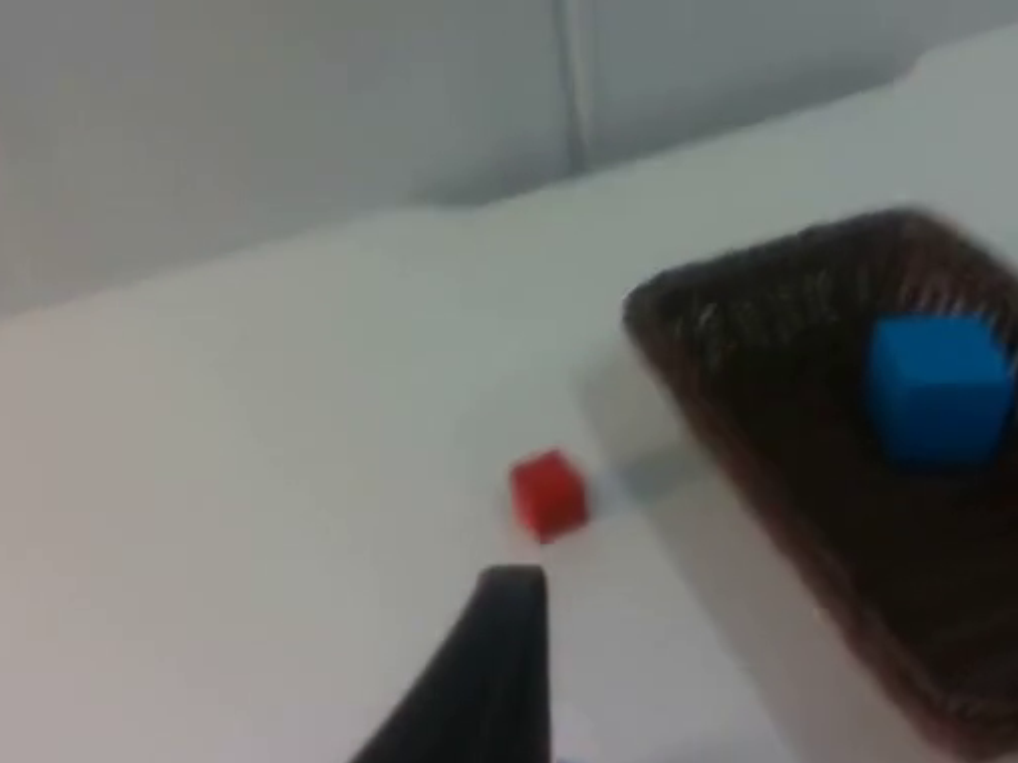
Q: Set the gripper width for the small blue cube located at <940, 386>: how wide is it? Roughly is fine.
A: 68mm.
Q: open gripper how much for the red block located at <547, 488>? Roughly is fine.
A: 35mm.
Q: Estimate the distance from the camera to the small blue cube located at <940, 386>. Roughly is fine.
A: 552mm.
